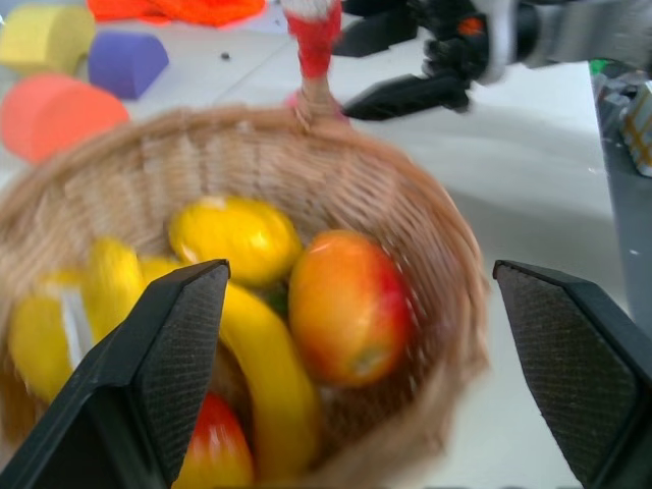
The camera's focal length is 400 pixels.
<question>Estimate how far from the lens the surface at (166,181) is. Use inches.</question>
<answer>roughly 8.9 inches</answer>
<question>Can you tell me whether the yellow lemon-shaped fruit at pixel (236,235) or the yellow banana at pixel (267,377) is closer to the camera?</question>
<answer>the yellow banana</answer>
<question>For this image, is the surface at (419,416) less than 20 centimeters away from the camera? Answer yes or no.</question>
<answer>yes</answer>
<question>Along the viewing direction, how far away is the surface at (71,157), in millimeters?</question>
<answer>roughly 179 millimeters</answer>
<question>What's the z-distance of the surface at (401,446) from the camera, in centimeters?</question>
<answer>roughly 11.1 centimeters</answer>
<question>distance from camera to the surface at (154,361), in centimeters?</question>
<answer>roughly 6.4 centimeters</answer>
